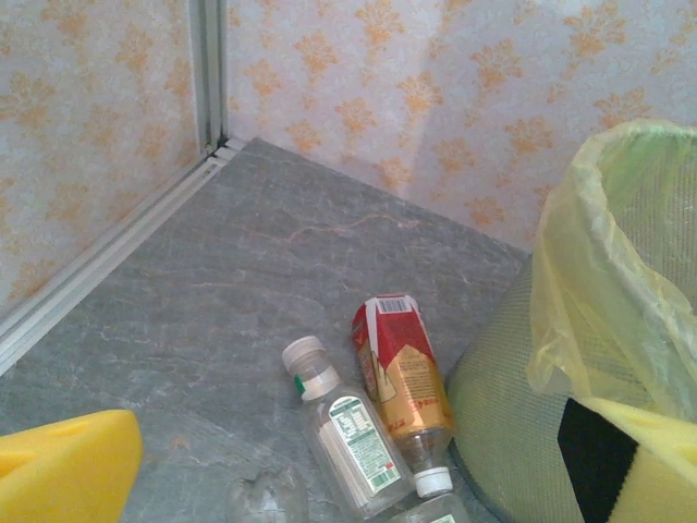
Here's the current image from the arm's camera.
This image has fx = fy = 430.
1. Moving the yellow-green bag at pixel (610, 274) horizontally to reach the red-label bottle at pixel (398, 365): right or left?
left
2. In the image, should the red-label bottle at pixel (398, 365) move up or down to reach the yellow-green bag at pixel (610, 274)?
up
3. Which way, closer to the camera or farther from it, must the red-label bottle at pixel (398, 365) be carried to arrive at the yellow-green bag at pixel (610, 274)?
closer
